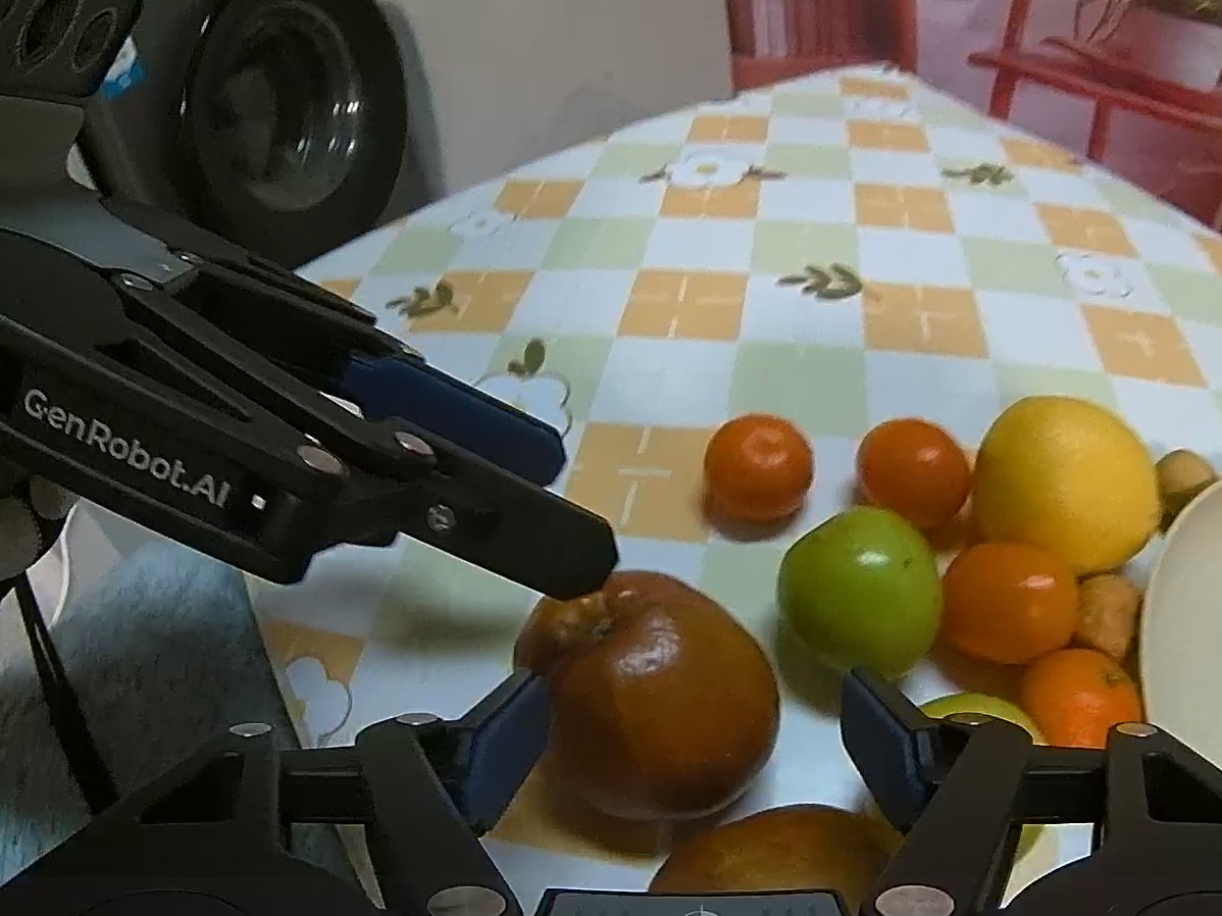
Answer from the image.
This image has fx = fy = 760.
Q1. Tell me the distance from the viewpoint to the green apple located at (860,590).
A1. 19.2 cm

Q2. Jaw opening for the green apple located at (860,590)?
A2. 4.6 cm

